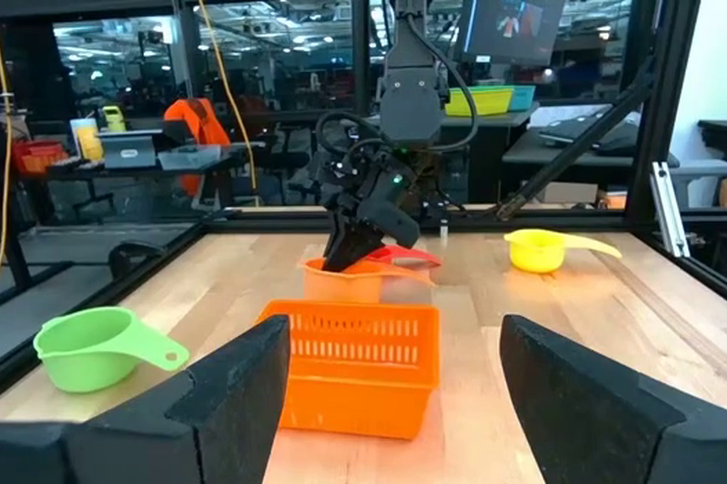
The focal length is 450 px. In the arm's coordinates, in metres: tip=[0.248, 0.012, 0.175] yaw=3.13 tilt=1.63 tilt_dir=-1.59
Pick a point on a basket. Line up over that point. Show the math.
Basket: pixel (365, 347)
Where the gripper would land: below the picture
Gap right in the picture ≈ -0.001 m
Gap up in the picture ≈ 0.264 m
Picture right, in the arm's axes = (cos(yaw), sin(yaw)) = (cos(3.13), sin(3.13)) = (-1.000, 0.012)
Picture up, in the arm's axes = (-sin(yaw), cos(yaw)) = (-0.012, -1.000)
Move = gap right · picture right + gap up · picture up = -0.001 · (-1.000, 0.012) + 0.264 · (-0.012, -1.000) = (-0.002, -0.264) m
Target = tip + move = (0.248, 0.012) + (-0.002, -0.264) = (0.246, -0.252) m
Length of the move = √((-0.002)² + (-0.264)²) = 0.264 m
Lined up before the move (within 0.02 m)? 0.264 ≥ 0.02, so no
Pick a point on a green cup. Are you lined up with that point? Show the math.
Green cup: pixel (109, 346)
Where the gripper would land: below the picture
Gap right in the picture ≈ -0.215 m
Gap up in the picture ≈ 0.233 m
Picture right, in the arm's axes = (cos(yaw), sin(yaw)) = (cos(3.13), sin(3.13)) = (-1.000, 0.012)
Picture up, in the arm's axes = (-sin(yaw), cos(yaw)) = (-0.012, -1.000)
Move = gap right · picture right + gap up · picture up = -0.215 · (-1.000, 0.012) + 0.233 · (-0.012, -1.000) = (0.212, -0.236) m
Target = tip + move = (0.248, 0.012) + (0.212, -0.236) = (0.460, -0.224) m
Length of the move = √(0.212² + (-0.236)²) = 0.317 m
Lined up (within 0.02 m)? 0.317 ≥ 0.02, so no
